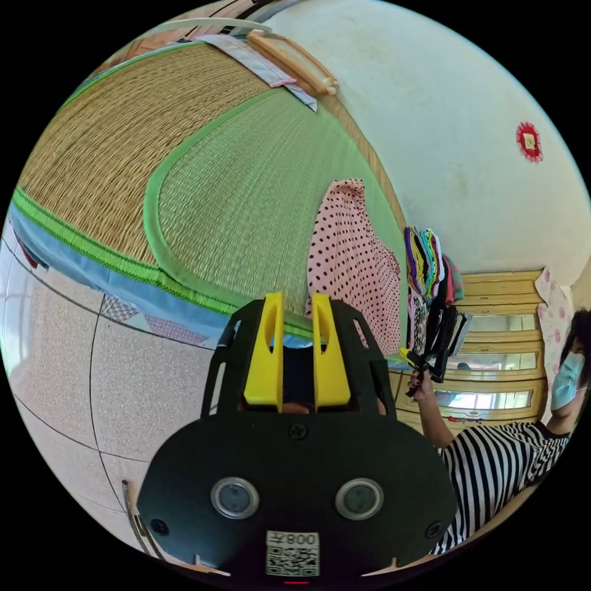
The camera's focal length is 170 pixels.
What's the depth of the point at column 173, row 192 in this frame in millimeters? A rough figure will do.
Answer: 153 mm
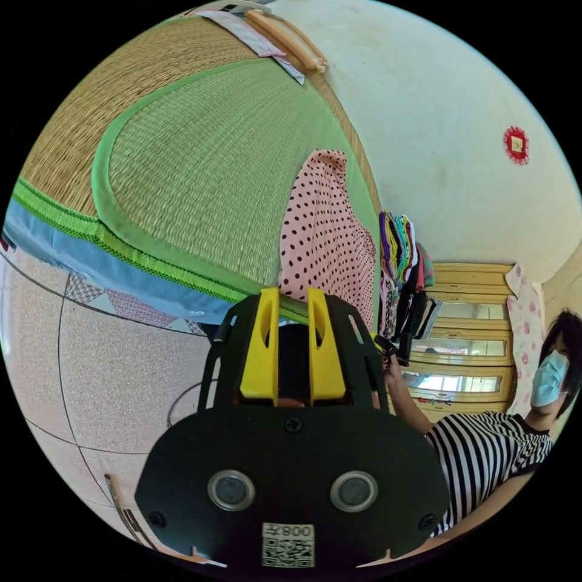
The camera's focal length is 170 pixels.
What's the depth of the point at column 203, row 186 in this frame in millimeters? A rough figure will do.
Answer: 158 mm
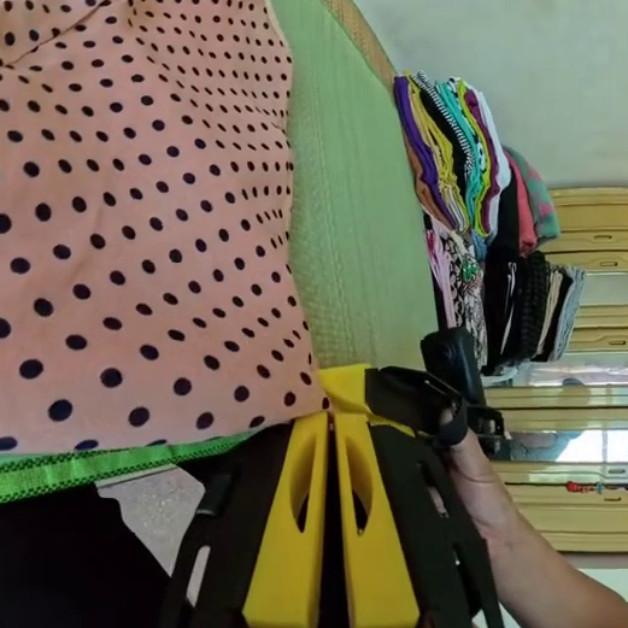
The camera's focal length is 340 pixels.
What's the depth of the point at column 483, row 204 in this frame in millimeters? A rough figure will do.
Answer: 1025 mm
